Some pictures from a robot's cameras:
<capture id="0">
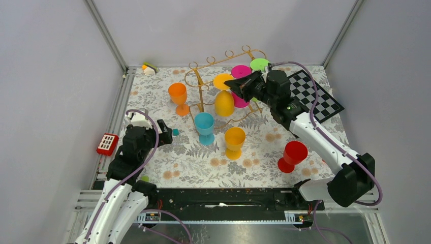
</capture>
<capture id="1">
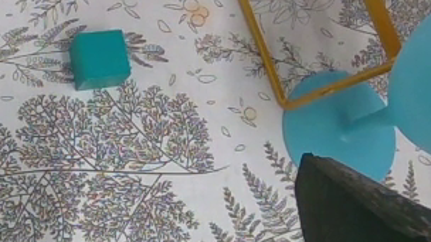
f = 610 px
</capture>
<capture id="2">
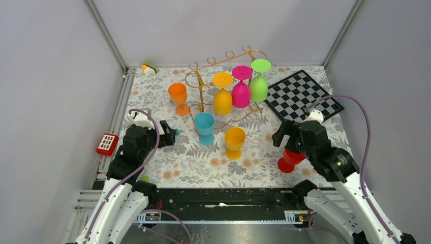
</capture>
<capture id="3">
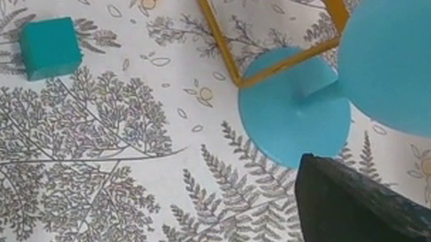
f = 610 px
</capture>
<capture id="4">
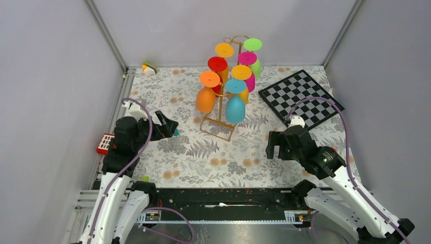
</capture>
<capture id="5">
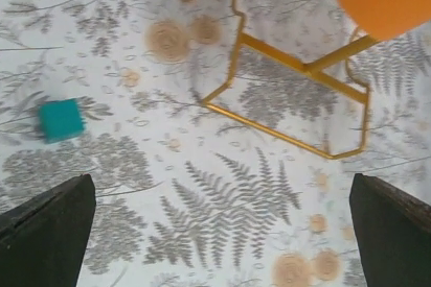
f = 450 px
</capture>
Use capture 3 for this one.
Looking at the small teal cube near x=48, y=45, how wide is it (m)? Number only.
0.030
